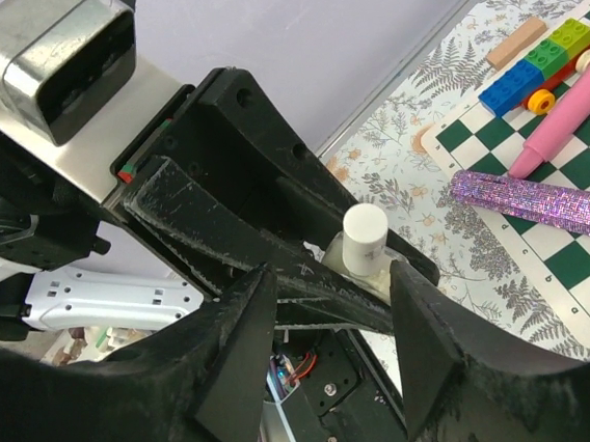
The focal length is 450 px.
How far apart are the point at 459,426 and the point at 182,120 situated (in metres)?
0.146

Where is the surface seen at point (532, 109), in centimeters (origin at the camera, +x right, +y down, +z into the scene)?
(26.8, -12.6, 48.2)

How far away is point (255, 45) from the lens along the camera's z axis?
647 millimetres

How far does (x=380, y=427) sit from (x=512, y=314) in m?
0.181

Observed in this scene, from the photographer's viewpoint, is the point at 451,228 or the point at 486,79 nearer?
the point at 451,228

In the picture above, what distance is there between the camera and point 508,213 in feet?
1.470

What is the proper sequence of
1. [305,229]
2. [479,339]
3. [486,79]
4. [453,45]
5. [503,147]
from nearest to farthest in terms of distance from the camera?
[479,339] → [305,229] → [503,147] → [486,79] → [453,45]

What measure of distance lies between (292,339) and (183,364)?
51.6cm

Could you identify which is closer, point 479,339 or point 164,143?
point 479,339

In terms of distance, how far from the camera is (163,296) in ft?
1.558

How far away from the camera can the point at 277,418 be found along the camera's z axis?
1.833 feet

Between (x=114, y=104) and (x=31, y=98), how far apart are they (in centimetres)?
4.4

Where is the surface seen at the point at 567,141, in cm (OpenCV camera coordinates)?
(28.9, -8.4, 44.9)

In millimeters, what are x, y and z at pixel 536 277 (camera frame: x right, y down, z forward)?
(238, 56, 423)

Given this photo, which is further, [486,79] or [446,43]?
[446,43]

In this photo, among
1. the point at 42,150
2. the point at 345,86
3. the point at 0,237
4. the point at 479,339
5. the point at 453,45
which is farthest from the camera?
the point at 345,86

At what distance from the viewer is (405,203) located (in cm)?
56.6

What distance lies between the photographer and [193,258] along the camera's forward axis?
0.184 m

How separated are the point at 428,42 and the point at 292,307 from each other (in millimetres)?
595

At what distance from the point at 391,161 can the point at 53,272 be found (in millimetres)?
422

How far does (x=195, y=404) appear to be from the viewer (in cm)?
6.6

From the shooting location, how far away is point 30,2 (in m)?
0.129

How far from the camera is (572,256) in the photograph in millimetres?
408
